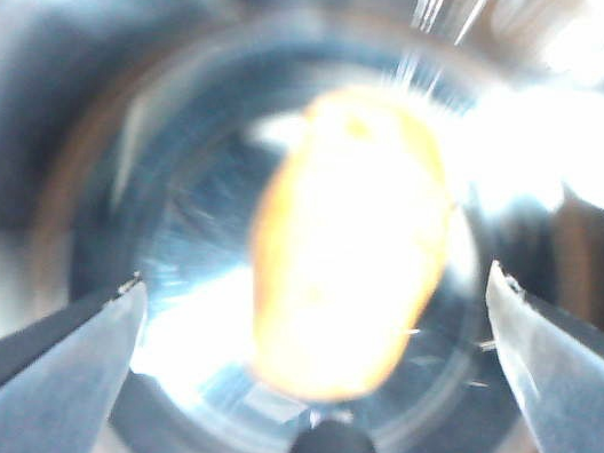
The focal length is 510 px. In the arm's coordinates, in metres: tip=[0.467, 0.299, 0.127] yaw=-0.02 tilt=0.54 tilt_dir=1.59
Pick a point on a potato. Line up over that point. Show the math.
Potato: pixel (346, 247)
Spot straight below the gripper: (325, 287)
Offset right in the picture ≈ 0.006 m
Offset up in the picture ≈ 0.010 m
Picture right, in the arm's axes = (cos(yaw), sin(yaw)) = (cos(-0.02), sin(-0.02)) = (1.000, -0.020)
Picture up, in the arm's axes = (-sin(yaw), cos(yaw)) = (0.020, 1.000)
Move = offset right · picture right + offset up · picture up = 0.006 · (1.000, -0.020) + 0.010 · (0.020, 1.000) = (0.006, 0.010) m
New position = tip + move = (0.467, 0.299) + (0.006, 0.010) = (0.473, 0.309) m
Distance to move = √(0.006² + 0.010²) = 0.012 m
Lined up already (within 0.02 m)? 0.012 < 0.02, so yes
